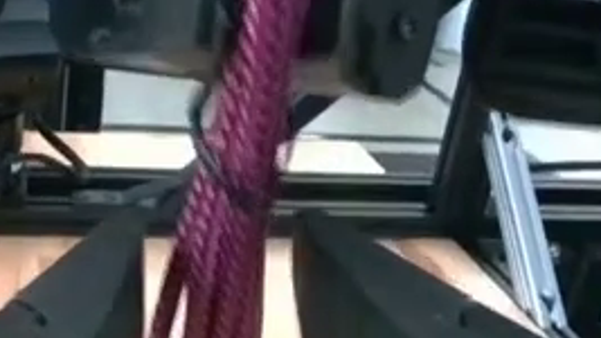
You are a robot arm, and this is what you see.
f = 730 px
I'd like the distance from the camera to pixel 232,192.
Roughly 92 millimeters.
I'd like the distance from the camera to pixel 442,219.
Roughly 598 millimeters.
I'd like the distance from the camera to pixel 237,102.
Roughly 84 millimeters.
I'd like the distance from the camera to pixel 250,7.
Roughly 79 millimeters.
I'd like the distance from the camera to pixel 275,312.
Roughly 469 millimeters.
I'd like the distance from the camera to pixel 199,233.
Roughly 96 millimeters.
